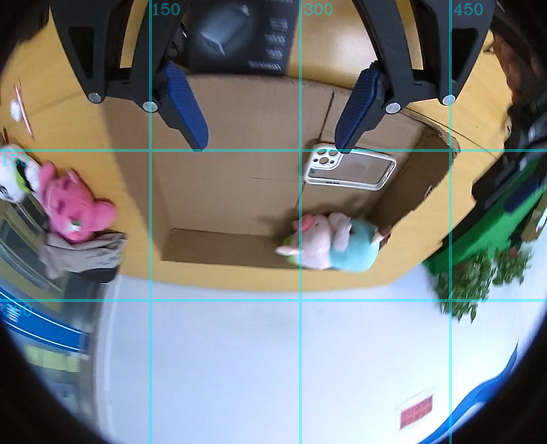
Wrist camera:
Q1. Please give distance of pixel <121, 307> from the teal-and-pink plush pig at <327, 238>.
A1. ~90.7 centimeters.

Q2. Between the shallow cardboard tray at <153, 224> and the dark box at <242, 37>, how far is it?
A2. ~32.4 centimeters.

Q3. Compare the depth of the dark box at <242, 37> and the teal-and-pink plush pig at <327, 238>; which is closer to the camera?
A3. The dark box.

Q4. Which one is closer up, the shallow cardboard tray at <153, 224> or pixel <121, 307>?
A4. The shallow cardboard tray at <153, 224>.

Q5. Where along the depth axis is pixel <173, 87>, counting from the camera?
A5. ~6.5 centimeters.

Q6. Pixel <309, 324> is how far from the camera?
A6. ~75.6 centimeters.

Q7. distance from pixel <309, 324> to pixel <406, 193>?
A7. ~67.8 centimeters.

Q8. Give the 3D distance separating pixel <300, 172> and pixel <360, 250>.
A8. ~16.7 centimeters.

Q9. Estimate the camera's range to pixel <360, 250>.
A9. ~33.0 centimeters.

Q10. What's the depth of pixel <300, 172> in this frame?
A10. ~33.0 centimeters.

